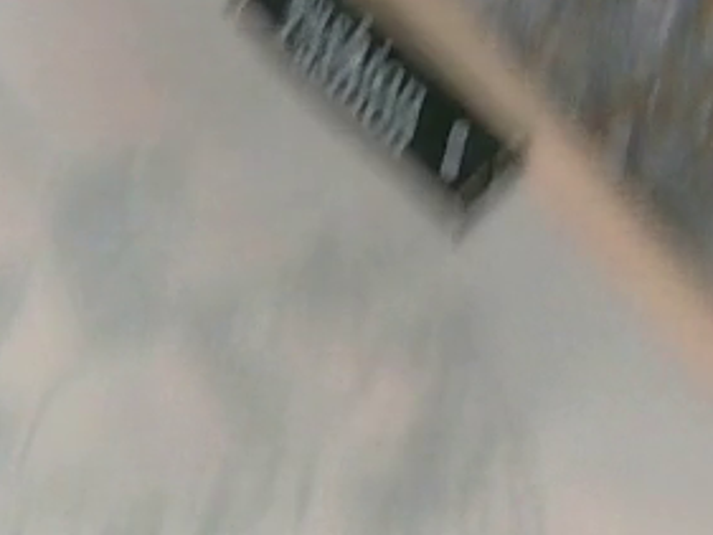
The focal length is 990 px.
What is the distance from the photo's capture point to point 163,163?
0.163m

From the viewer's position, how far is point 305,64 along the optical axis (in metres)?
0.157

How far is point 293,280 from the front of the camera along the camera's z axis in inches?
6.31

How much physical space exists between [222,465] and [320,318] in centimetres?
3.1

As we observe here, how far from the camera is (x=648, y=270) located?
151mm

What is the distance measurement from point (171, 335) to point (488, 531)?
61mm

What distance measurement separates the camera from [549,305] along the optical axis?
15.4cm

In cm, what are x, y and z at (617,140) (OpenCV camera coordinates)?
(3.8, -1.8, 15.0)

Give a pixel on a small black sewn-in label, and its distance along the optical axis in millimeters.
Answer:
(376, 105), 156 millimeters

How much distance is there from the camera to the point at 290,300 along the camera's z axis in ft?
0.527

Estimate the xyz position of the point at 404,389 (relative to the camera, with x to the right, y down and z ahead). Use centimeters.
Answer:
(0.8, 2.0, 15.9)

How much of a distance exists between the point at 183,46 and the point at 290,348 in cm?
5.1

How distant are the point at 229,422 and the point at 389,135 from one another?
54 mm

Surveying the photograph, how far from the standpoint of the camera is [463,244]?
6.10 inches

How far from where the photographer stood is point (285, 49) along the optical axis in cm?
15.8
